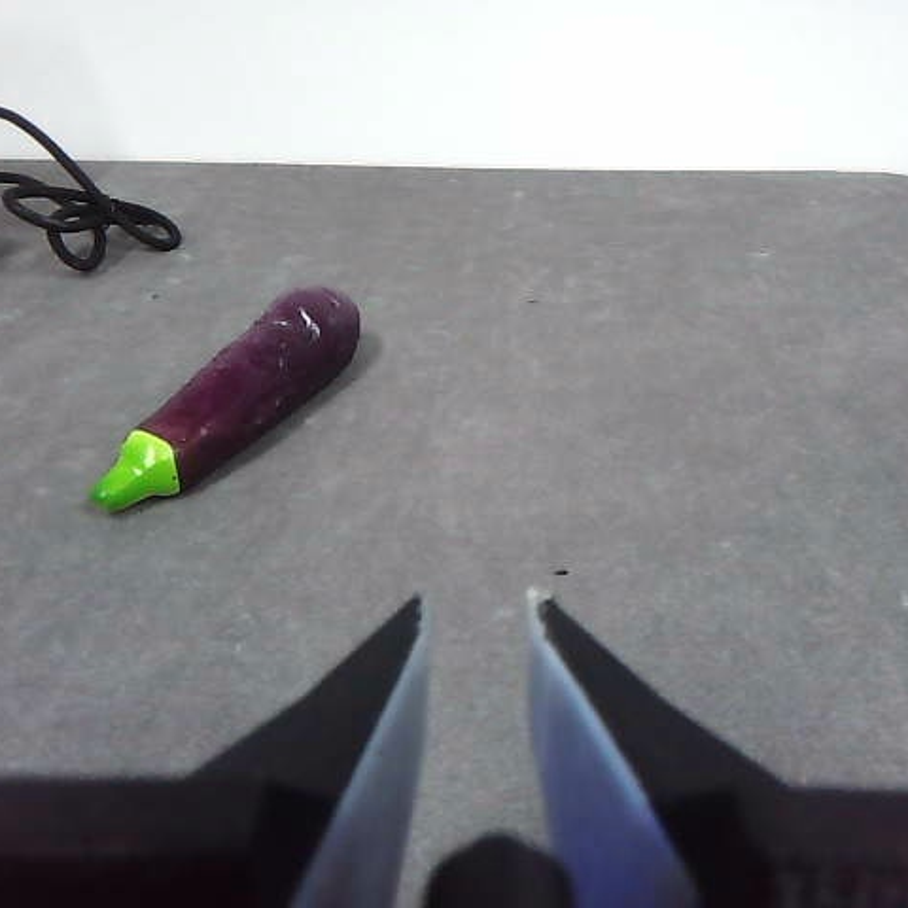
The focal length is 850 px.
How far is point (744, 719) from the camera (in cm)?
26.0
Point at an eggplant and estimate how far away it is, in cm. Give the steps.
Location: (290, 354)
Opposite edges: (197, 373), (256, 438)
Size in the image = √((256 - 197)² + (438 - 373)²) = 88 px
Physical size ≈ 3.6 cm
Depth = focal length × physical size / size in the image = 850 × 3.6 / 88 = 34.8 cm
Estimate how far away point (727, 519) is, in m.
0.341
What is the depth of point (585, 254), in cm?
58.0
